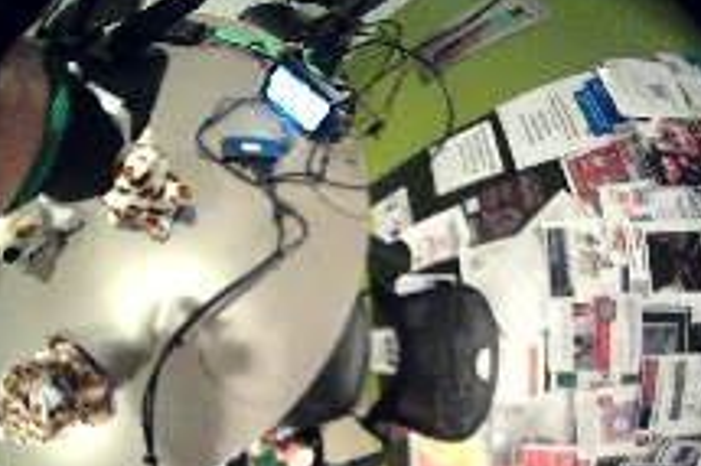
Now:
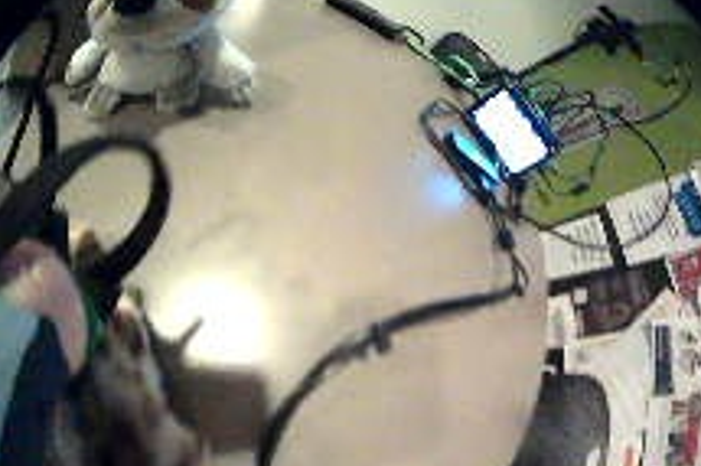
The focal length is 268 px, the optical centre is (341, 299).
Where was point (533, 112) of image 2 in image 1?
[311, 77]
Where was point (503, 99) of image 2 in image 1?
[281, 72]
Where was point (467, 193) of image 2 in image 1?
[239, 184]
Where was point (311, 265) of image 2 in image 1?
[120, 297]
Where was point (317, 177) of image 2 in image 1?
[114, 246]
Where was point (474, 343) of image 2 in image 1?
[241, 302]
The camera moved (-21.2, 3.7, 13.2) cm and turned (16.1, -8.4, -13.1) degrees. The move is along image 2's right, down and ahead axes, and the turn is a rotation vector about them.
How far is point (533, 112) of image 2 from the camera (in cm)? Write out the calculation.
In image 1: (311, 77)
Lens distortion: too large to triangulate
Depth by eye ≈ 25.3 cm
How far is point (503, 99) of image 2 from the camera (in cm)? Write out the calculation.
In image 1: (281, 72)
Lens distortion: too large to triangulate
Depth by eye ≈ 27.2 cm
